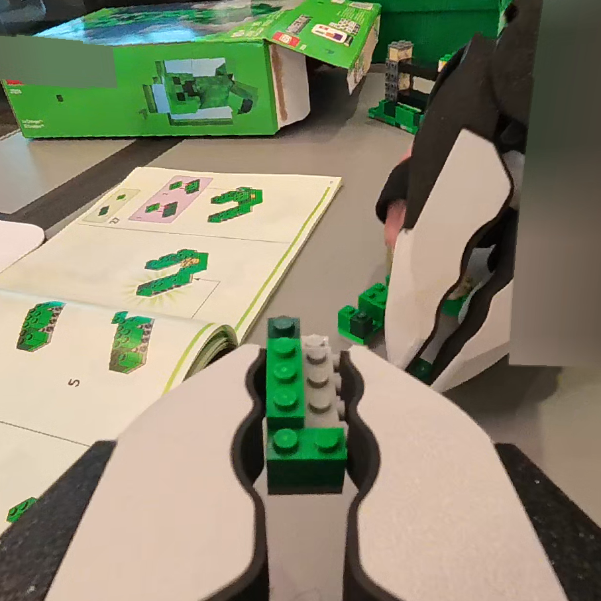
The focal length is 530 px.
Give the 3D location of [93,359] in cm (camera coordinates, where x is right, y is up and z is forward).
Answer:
(-9.3, -2.9, 23.7)

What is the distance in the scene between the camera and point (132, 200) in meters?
0.43

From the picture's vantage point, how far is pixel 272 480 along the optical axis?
10.8cm

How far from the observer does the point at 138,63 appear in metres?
0.51

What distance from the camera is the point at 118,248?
365mm

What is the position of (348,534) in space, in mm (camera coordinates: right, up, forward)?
(7, -35, 73)

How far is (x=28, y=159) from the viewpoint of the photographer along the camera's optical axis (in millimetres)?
527

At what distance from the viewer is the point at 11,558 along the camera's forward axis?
0.07 m

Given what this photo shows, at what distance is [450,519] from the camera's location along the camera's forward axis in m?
0.07

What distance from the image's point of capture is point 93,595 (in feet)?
0.21

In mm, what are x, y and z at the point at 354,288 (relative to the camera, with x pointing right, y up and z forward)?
(30, 3, 307)

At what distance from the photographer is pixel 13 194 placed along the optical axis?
0.46m
